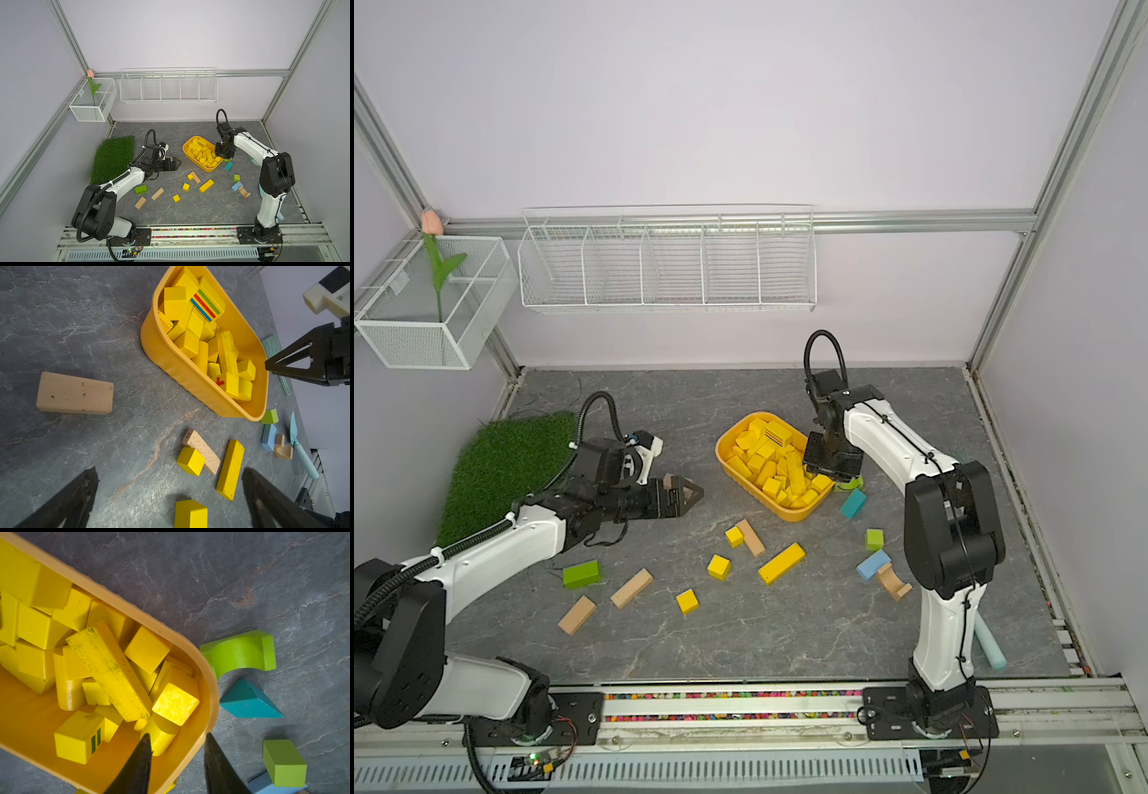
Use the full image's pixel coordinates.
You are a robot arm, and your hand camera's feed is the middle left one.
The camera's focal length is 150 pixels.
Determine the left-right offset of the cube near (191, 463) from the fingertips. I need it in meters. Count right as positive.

0.04

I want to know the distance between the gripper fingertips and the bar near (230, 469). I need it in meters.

0.21

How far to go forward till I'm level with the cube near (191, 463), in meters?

0.08

